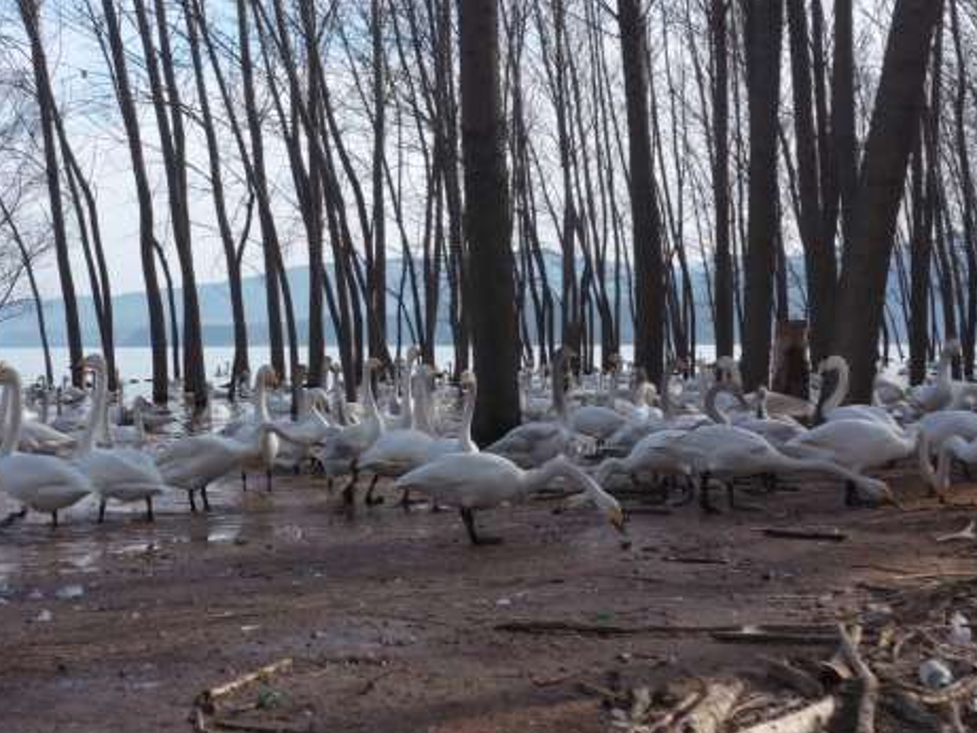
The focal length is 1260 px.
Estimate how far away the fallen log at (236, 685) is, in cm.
444.1
